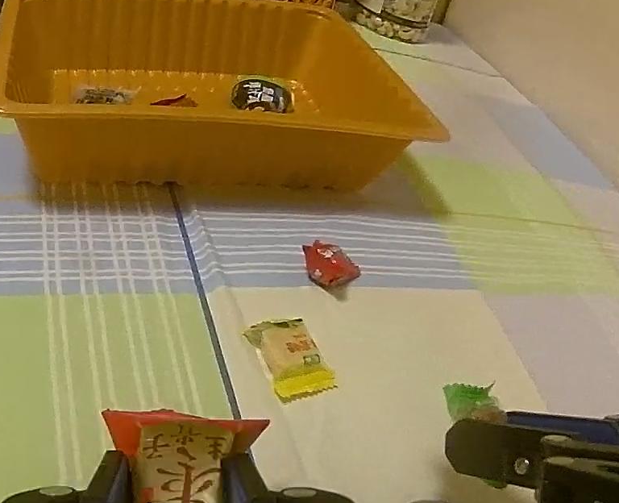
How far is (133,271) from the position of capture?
0.965ft

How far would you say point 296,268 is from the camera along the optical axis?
33.0 cm

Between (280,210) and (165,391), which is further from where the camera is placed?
(280,210)

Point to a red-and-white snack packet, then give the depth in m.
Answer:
(177,501), 0.131 m

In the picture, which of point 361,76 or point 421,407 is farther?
point 361,76

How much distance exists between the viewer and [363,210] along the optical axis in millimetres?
391

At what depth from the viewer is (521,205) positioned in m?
0.471

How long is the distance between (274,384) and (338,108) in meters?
0.265

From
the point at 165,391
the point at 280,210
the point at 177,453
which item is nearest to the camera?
the point at 177,453

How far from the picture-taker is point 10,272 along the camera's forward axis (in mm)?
265

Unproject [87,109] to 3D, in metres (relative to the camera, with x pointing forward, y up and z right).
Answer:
(0.277, 0.072, -0.106)

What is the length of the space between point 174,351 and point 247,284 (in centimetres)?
6.1

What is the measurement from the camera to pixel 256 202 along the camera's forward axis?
0.364 meters

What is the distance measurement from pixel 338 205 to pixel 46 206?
0.181 meters

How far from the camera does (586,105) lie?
616 millimetres

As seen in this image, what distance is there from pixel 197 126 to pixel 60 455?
18.4 centimetres

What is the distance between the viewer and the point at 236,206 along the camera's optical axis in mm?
355

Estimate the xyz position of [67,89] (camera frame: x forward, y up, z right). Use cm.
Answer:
(41.2, 12.5, -17.4)
